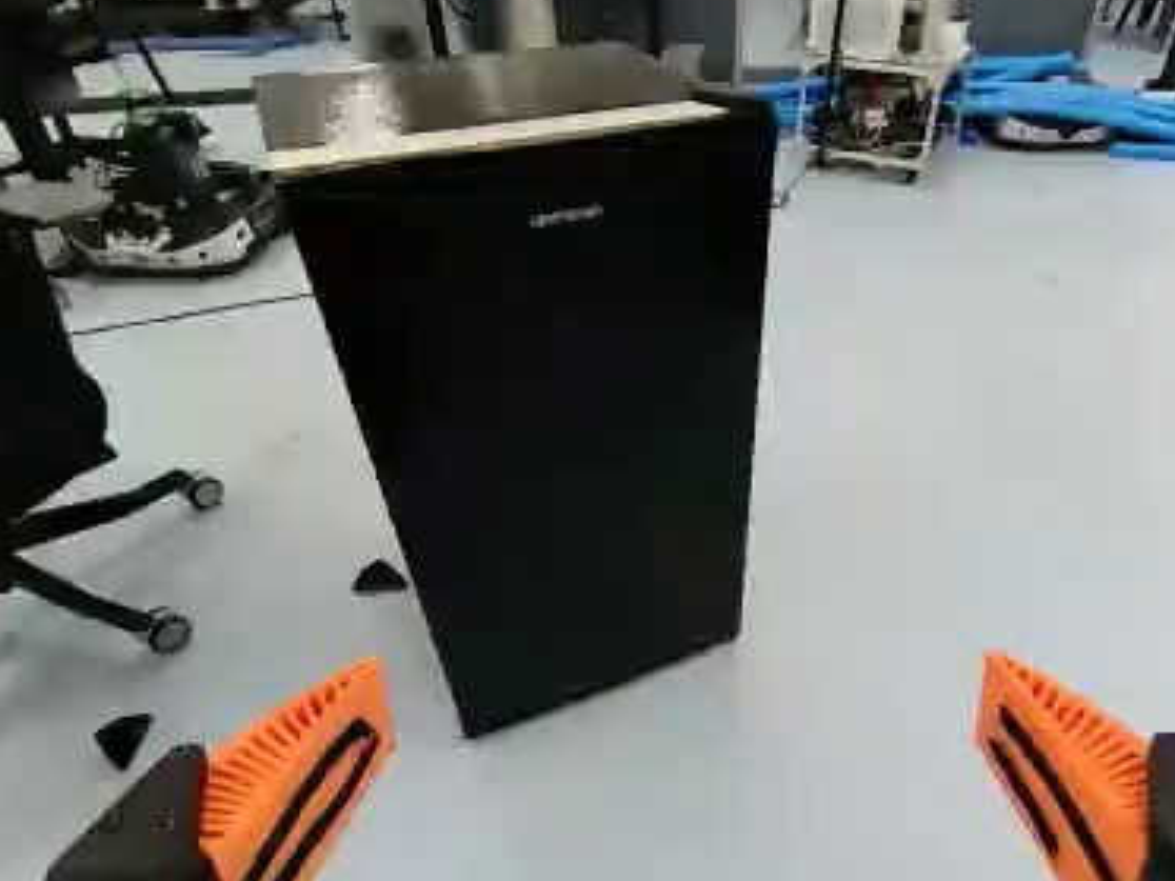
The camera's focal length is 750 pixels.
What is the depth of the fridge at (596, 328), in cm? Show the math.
Real span ≈ 44.7 cm
Edge pixels: (353, 412), (766, 271)
Apparent span = sqrt((766 - 353)^2 + (412 - 271)^2) = 436 px
Depth = focal length * real span / apparent span = 750 * 44.7 / 436 = 76.9 cm
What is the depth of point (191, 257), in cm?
224.8
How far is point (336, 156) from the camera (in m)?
0.612
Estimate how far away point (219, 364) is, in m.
1.903
